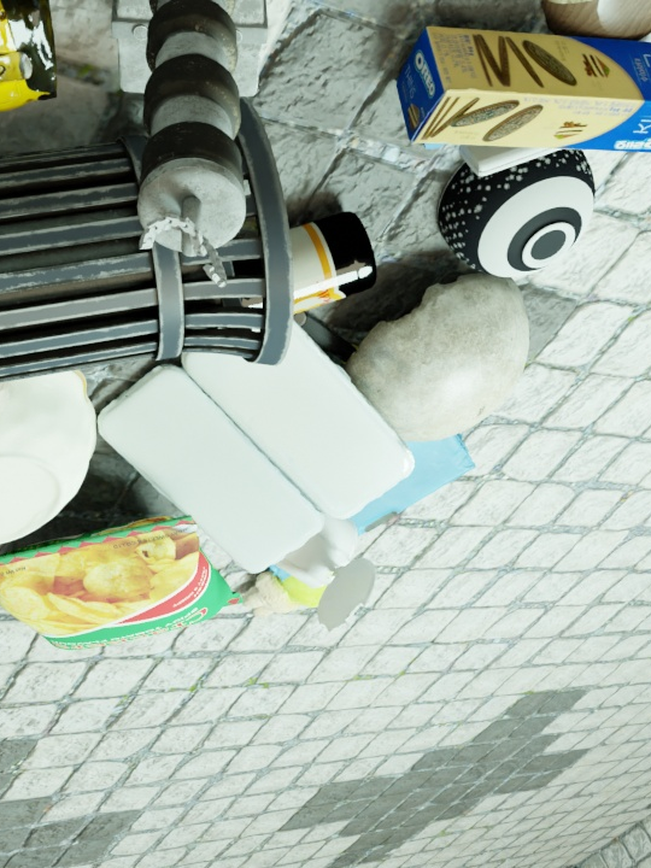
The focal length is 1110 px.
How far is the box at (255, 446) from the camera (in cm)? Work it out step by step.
Edges: (183, 352), (329, 526)
Physical size ~ 18.4 cm
Apparent size = sqrt((329 - 183)**2 + (526 - 352)**2) = 227 px
Depth = focal length * physical size / apparent size = 1110 * 18.4 / 227 = 90.0 cm
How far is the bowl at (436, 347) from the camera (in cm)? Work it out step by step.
Edges: (365, 398), (519, 288)
Physical size ~ 15.8 cm
Apparent size = sqrt((519 - 365)**2 + (398 - 288)**2) = 189 px
Depth = focal length * physical size / apparent size = 1110 * 15.8 / 189 = 92.8 cm
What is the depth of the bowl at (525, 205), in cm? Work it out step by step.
Edges: (437, 211), (593, 211)
Physical size ~ 11.8 cm
Apparent size = 593 - 437 = 156 px
Depth = focal length * physical size / apparent size = 1110 * 11.8 / 156 = 84.0 cm
